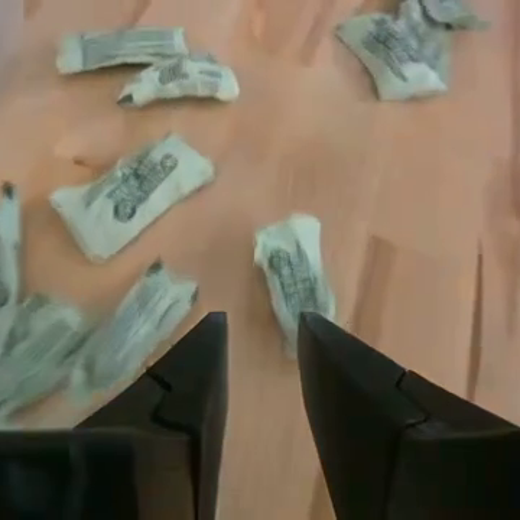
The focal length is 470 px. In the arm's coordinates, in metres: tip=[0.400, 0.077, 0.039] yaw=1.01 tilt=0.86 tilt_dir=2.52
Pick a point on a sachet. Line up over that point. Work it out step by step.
Sachet: at (292, 282)
Going straight down, the gripper lands at: (249, 389)
Error right in the picture ≈ 0.015 m
Error up in the picture ≈ 0.034 m
Picture right, in the arm's axes = (cos(yaw), sin(yaw)) = (cos(1.01), sin(1.01)) = (0.532, 0.847)
Picture up, in the arm's axes = (-sin(yaw), cos(yaw)) = (-0.847, 0.532)
Move = error right × picture right + error up × picture up = 0.015 × (0.532, 0.847) + 0.034 × (-0.847, 0.532) = (-0.021, 0.031) m
New position = tip + move = (0.400, 0.077) + (-0.021, 0.031) = (0.379, 0.108) m
Length of the move = √((-0.021)² + 0.031²) = 0.037 m
Lined up before moving (within 0.02 m)? 0.037 ≥ 0.02, so no
